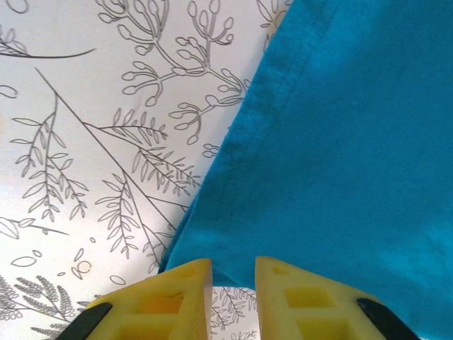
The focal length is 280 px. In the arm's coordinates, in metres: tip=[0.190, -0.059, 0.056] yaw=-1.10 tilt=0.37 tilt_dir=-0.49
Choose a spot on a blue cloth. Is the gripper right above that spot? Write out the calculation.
Blue cloth: at (329, 180)
Going straight down, the gripper lands at: (206, 221)
Error right in the image: about 0.068 m
Error up in the image: about 0.014 m
Image right, in the arm's axes = (cos(yaw), sin(yaw)) = (cos(-1.10), sin(-1.10)) = (0.454, -0.891)
Image up, in the arm's axes = (-sin(yaw), cos(yaw)) = (0.891, 0.454)
Move = error right * image right + error up * image up = 0.068 * (0.454, -0.891) + 0.014 * (0.891, 0.454) = (0.043, -0.054) m
New position = tip + move = (0.190, -0.059) + (0.043, -0.054) = (0.233, -0.113) m
Length of the move = sqrt(0.043^2 + (-0.054)^2) = 0.069 m
Lined up (within 0.02 m)? 0.069 >= 0.02, so no
